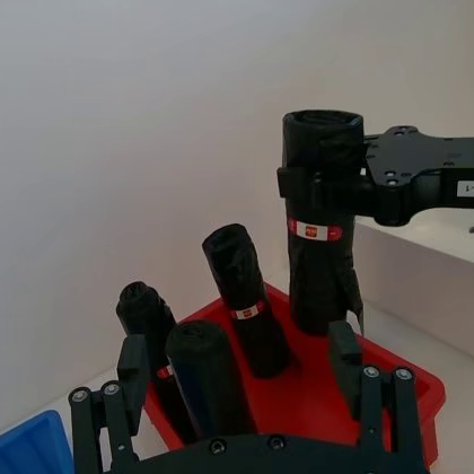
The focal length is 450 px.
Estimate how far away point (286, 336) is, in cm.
45.2
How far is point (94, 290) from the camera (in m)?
0.512
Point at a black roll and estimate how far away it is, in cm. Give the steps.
Position in the image: (229, 248)
Endpoints: (228, 309), (266, 294)
Size in pixels = √((266 - 228)² + (309 - 294)²) = 41 px
True size ≈ 3.9 cm
Depth = focal length × true size / size in pixels = 450 × 3.9 / 41 = 42.8 cm
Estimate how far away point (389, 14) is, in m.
0.654
